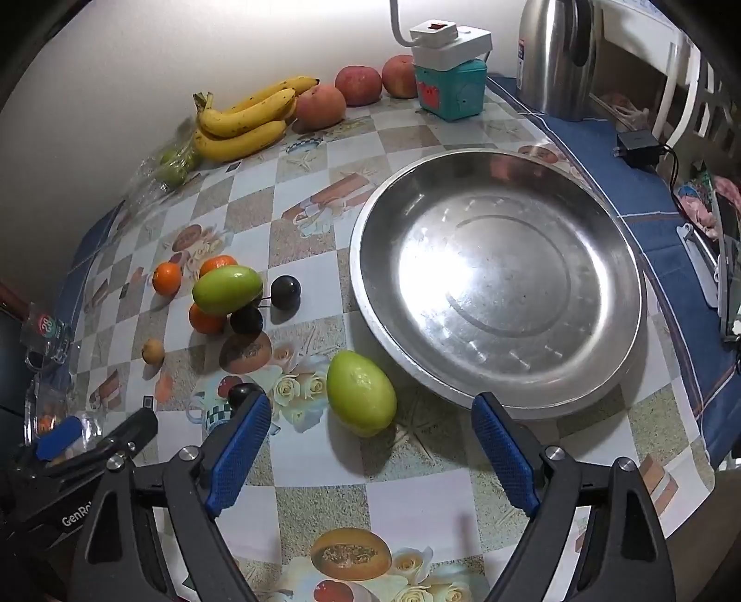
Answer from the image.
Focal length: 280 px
Q: narrower than 40 millimetres, the pale green oval fruit at pixel 361,396?
A: no
Q: Find the depth of the pale green oval fruit at pixel 361,396. Give it in mm.
A: approximately 154 millimetres
Q: What is the depth value of the steel bowl? Give it in mm.
A: approximately 203 millimetres
